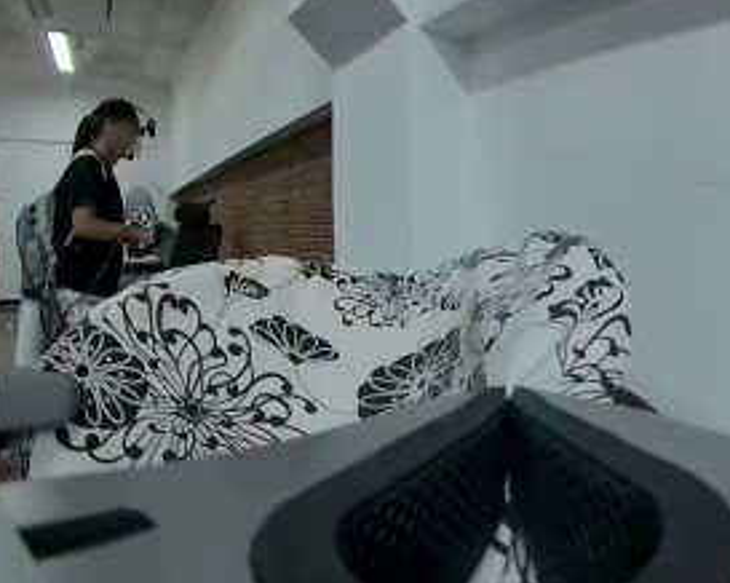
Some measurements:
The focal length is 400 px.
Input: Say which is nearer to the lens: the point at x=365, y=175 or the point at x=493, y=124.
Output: the point at x=493, y=124
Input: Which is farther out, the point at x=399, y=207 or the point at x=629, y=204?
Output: The point at x=399, y=207 is more distant.
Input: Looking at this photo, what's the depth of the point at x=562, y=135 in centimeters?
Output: It's about 69.7 centimetres away.
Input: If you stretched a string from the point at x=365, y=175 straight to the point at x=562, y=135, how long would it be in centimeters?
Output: 52.5 centimetres
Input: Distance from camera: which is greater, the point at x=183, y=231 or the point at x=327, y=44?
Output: The point at x=183, y=231 is deeper.
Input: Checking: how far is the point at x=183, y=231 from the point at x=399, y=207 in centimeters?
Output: About 220.0 centimetres apart.
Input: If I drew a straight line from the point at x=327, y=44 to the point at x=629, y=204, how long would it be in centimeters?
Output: I get 94.6 centimetres.
